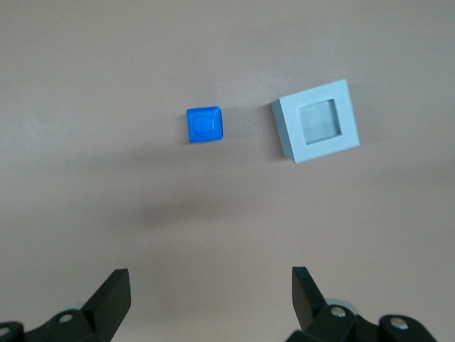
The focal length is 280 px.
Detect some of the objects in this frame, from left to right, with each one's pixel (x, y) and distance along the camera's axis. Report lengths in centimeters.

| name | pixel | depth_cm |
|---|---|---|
| small blue cube | [204, 124] | 36.4 |
| light blue square block | [315, 122] | 37.0 |

